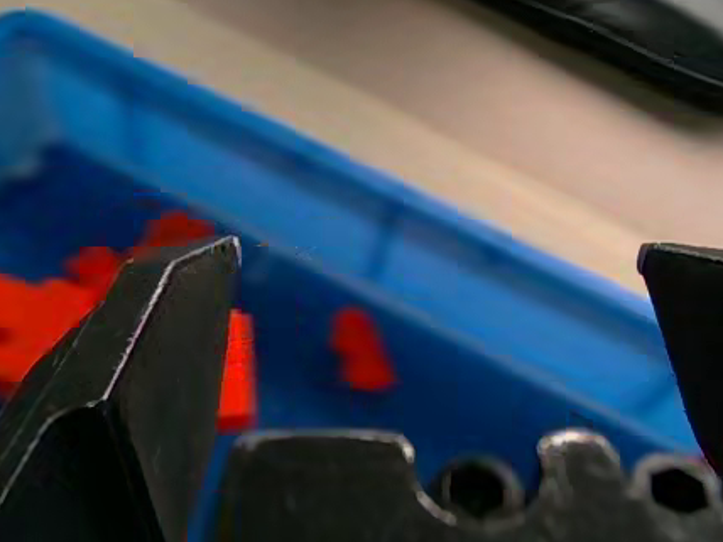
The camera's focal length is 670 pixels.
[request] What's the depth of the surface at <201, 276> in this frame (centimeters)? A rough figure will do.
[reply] 9 cm
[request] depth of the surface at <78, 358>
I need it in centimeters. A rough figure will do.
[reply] 7 cm
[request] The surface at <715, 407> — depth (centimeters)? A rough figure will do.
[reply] 8 cm
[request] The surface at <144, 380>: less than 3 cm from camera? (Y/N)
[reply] N
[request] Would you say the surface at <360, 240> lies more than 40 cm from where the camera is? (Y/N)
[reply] N
